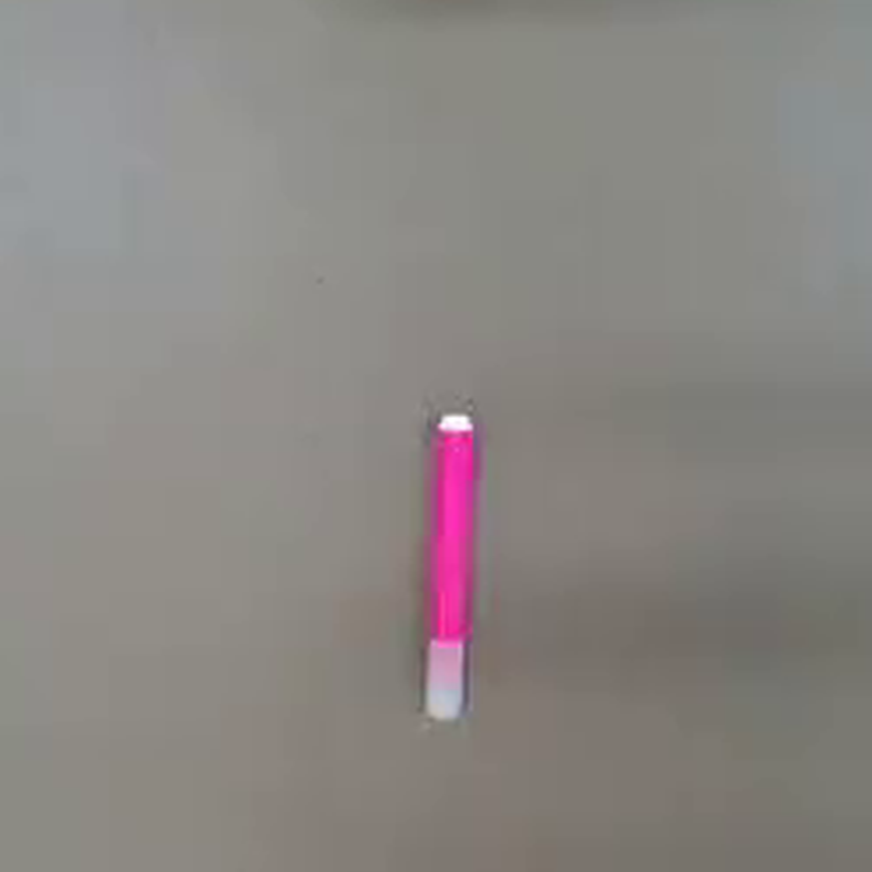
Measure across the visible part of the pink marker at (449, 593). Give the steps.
Physical size ~ 13.4 cm
Edges: (445, 720), (456, 415)
Apparent size = sqrt((456 - 445)**2 + (720 - 415)**2) = 305 px
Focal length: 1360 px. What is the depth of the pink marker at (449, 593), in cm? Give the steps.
Distance from the camera = focal length * physical size / apparent size = 1360 * 13.4 / 305 = 59.8 cm
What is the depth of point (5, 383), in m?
0.578
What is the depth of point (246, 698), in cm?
60.6
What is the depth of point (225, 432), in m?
0.582
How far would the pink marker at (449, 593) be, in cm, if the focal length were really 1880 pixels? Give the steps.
Distance from the camera = focal length * physical size / apparent size = 1880 * 13.4 / 305 = 82.6 cm
